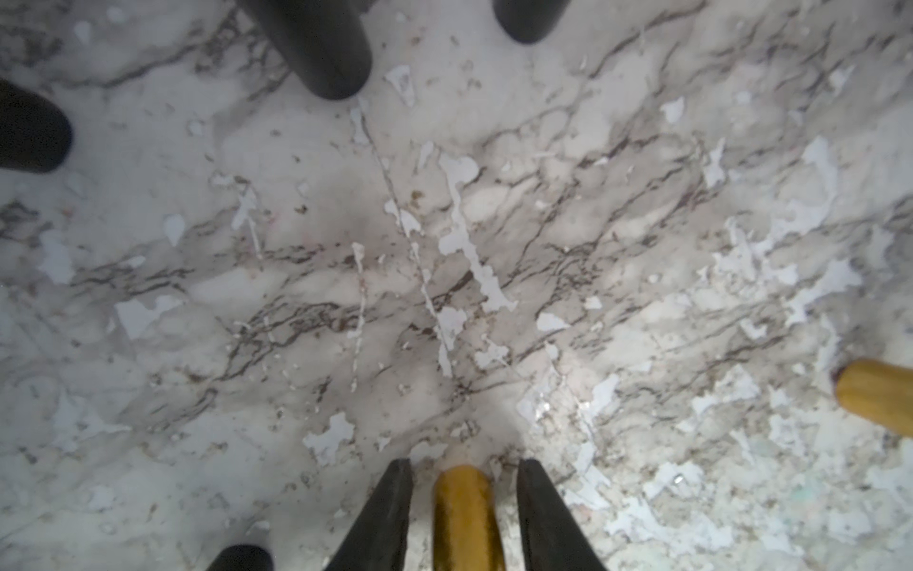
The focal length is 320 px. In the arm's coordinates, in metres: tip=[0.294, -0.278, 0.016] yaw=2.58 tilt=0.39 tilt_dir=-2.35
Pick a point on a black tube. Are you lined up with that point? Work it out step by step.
Black tube: pixel (315, 30)
Going straight down, the gripper lands at: (461, 472)
Offset right in the image ~ -0.030 m
Offset up in the image ~ 0.100 m
Image right, in the arm's axes = (cos(yaw), sin(yaw)) = (cos(2.58), sin(2.58)) = (-0.846, 0.533)
Image up, in the arm's axes = (-sin(yaw), cos(yaw)) = (-0.533, -0.846)
Move = offset right * image right + offset up * image up = -0.030 * (-0.846, 0.533) + 0.100 * (-0.533, -0.846) = (-0.028, -0.101) m
Goal = tip + move = (0.294, -0.278) + (-0.028, -0.101) = (0.266, -0.379) m
Distance to move = sqrt((-0.028)**2 + (-0.101)**2) = 0.105 m
Lined up (within 0.02 m)? 0.105 >= 0.02, so no
